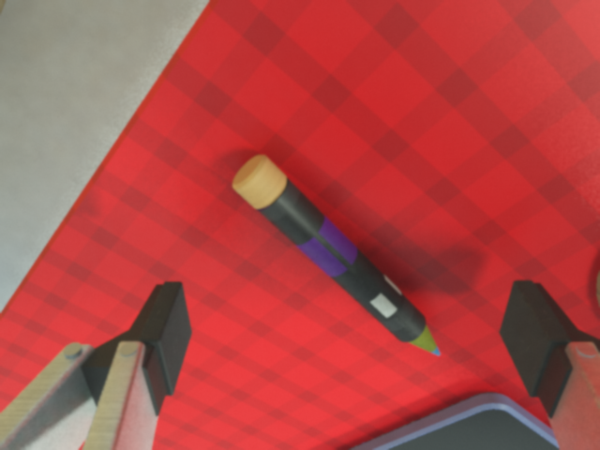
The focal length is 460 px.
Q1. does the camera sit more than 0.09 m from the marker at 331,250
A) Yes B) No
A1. A)

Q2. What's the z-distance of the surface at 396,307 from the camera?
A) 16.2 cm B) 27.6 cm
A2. A)

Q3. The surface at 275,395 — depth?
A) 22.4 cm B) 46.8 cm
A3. A)

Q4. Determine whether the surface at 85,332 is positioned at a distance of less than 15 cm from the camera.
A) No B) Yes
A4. A)

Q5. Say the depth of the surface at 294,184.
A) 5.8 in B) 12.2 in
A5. A)

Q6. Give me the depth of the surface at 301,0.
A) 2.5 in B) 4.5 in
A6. B)

